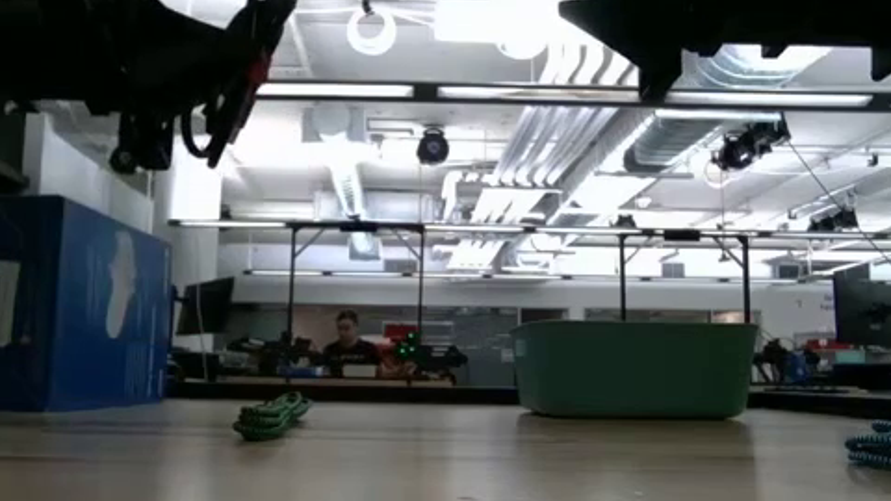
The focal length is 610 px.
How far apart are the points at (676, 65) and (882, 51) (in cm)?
12.0
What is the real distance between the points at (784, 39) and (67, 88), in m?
0.441
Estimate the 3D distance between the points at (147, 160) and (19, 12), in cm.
11.8
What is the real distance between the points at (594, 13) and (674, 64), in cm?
7.8
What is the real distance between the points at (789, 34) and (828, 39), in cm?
2.7
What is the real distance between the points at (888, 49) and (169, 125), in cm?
48.2
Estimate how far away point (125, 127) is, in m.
0.413
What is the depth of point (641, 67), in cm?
42.8
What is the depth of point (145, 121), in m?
0.429
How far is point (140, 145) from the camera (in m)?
0.411
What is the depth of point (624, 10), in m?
0.412
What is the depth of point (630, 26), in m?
0.411
